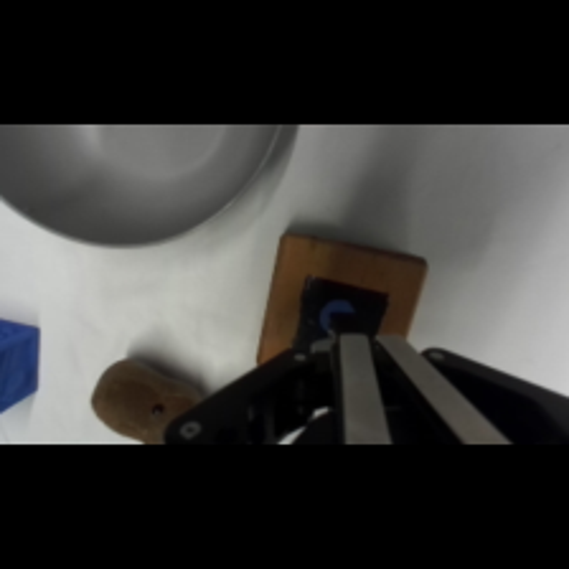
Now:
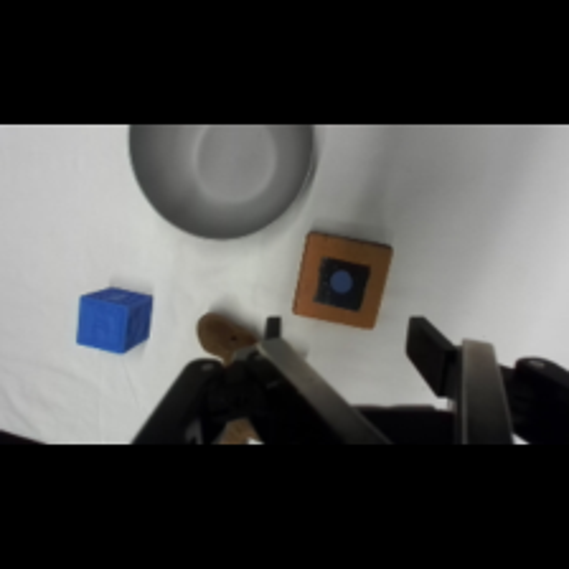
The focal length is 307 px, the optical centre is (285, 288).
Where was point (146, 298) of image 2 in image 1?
[27, 332]
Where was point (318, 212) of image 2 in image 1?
[302, 199]
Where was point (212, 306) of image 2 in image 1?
[133, 345]
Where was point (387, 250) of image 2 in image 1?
[418, 266]
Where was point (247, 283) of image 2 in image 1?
[188, 310]
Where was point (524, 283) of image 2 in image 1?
out of view
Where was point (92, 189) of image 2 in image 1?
out of view
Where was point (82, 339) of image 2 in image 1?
out of view
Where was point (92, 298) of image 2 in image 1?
out of view
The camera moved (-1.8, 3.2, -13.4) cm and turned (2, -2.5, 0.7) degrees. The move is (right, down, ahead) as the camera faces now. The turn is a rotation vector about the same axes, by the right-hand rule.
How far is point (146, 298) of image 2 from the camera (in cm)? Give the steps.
In image 1: (27, 332)
Lens distortion: small
With the camera's turn undone = (27, 332) rotated by (-2, 2.5, -0.7) degrees = (48, 344)
Disparity in x = 48 − 146 = -98 px
Pixels from centre = 48 − 285 = -237 px
Depth = (focal length × move right − pixels from centre × move ahead) ÷ disparity = (307 × (-1.8) − (-237) × (-13.4)) ÷ (-98) = (-552.6 − 3175.8) ÷ (-98) = -3728.4 ÷ (-98) = 38.0 cm
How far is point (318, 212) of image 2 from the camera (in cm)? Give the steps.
In image 1: (302, 199)
Lens distortion: small
With the camera's turn undone = (302, 199) rotated by (-2, 2.5, -0.7) degrees = (314, 210)
Disparity in x = 314 − 318 = -4 px, too small to triangulate
Depth by eye ≈ 34.5 cm
